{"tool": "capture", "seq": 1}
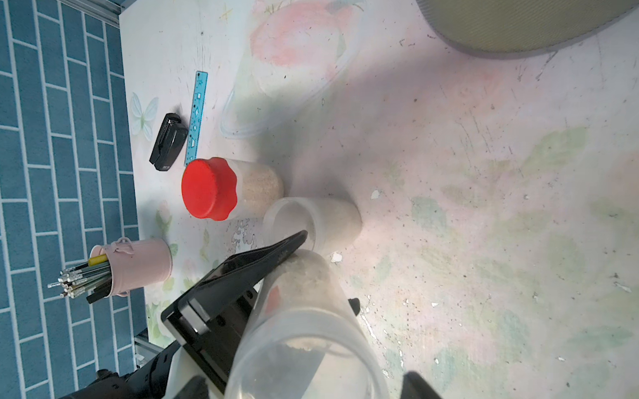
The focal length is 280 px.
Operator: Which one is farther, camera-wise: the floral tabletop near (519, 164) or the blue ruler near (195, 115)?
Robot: blue ruler
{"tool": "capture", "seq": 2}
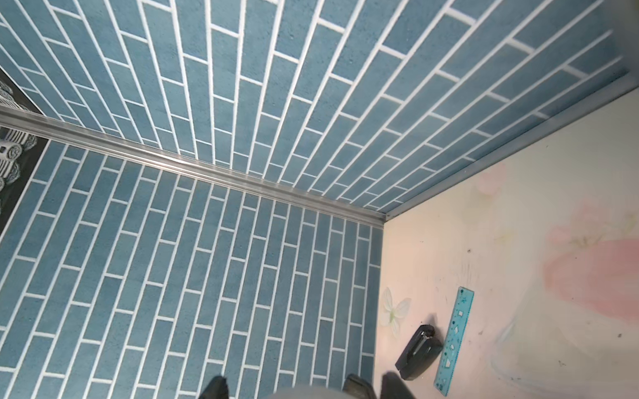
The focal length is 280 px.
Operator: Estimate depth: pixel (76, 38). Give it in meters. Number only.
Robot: 0.395
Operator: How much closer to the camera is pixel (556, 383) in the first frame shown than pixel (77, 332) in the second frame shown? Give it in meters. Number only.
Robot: 0.227
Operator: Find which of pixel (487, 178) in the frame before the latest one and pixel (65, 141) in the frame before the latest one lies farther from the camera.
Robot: pixel (65, 141) in the frame before the latest one
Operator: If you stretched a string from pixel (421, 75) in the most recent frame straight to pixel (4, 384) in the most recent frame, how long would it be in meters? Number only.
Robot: 0.853
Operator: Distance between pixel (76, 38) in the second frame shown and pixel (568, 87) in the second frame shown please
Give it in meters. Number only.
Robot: 0.672
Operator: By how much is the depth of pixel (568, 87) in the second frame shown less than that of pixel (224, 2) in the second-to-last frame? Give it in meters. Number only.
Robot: 0.076
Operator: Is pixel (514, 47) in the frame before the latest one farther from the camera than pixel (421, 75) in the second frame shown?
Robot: nope
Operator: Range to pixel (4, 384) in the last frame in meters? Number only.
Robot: 0.438
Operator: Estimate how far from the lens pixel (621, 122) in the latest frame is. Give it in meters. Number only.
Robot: 0.344
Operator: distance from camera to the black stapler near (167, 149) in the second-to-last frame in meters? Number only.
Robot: 0.518
